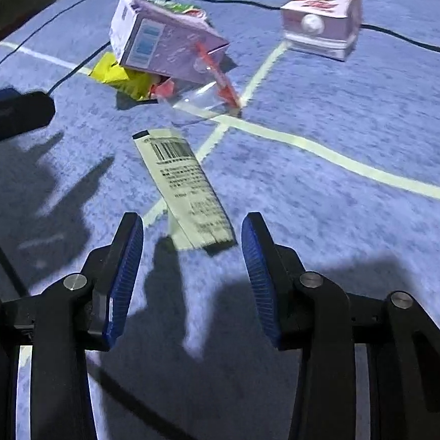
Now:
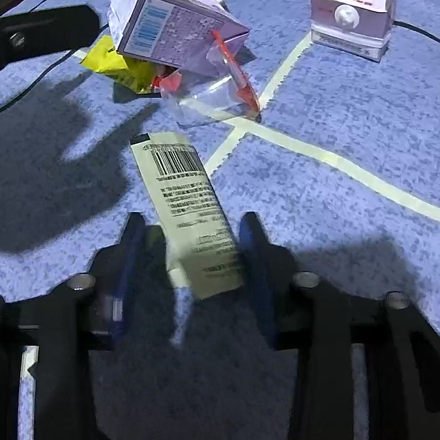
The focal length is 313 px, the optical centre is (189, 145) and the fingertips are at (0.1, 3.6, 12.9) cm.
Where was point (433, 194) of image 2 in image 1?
[394, 165]
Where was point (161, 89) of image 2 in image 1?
[157, 95]
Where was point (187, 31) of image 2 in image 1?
[177, 45]
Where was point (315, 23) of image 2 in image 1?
[287, 32]
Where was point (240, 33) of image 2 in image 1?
[221, 45]
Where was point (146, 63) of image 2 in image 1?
[144, 74]
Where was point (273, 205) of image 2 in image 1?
[253, 179]
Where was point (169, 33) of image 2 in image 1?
[162, 48]
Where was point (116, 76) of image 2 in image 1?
[119, 86]
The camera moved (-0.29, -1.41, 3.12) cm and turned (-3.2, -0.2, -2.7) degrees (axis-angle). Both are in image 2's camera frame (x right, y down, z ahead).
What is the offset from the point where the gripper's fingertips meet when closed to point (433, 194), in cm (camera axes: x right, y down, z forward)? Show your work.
In image 1: (394, 165)
Lens distortion: too large to triangulate
Depth ~ 10.9 cm
Right of the camera ~ 11.2 cm
Down from the camera ~ 2.3 cm
From the fingertips = (right, down, depth) - fingertips = (11.2, 2.3, 10.9) - (0.1, 3.6, 12.9) = (11.1, -1.3, -2.0) cm
Is that point where the fingertips would close? no
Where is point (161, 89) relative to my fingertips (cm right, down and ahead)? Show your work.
In image 1: (157, 95)
Lens distortion: too large to triangulate
Depth ~ 17.6 cm
Right of the camera = (x - centre x) * depth / focal length = (161 - 189) * 17.6 / 313 = -1.6 cm
Down from the camera = (y - centre y) * depth / focal length = (89 - 145) * 17.6 / 313 = -3.1 cm
From the fingertips = (right, down, depth) - fingertips = (-1.6, -3.1, 17.6) - (0.1, 3.6, 12.9) = (-1.7, -6.7, 4.7) cm
Is that point where the fingertips would close? no
